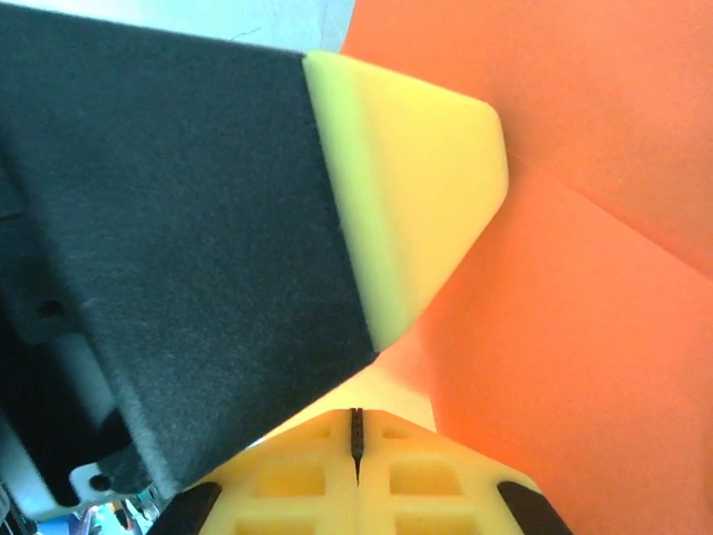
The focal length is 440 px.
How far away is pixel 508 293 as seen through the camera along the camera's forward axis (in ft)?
0.279

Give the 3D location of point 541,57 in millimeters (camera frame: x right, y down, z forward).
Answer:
(29, -33, 67)

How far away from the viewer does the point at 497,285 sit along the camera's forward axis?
3.38 inches

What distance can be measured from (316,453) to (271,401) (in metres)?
0.023

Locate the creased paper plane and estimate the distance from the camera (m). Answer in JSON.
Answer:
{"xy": [579, 334], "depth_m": 0.079}

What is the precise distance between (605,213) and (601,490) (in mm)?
58

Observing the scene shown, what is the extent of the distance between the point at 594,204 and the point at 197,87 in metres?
0.061

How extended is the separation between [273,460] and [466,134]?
58mm

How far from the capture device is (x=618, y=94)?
62 millimetres

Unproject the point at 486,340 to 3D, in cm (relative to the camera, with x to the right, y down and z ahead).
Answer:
(2.8, 1.5, 9.2)

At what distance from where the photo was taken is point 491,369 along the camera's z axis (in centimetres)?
9.4

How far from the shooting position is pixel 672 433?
0.245ft

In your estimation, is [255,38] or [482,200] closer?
[482,200]

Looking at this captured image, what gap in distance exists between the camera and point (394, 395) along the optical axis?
11.7cm

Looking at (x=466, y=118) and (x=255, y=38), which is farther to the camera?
(x=255, y=38)

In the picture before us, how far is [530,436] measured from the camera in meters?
0.094

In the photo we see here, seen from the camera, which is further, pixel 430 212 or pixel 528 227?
pixel 528 227

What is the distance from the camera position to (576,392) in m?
0.083
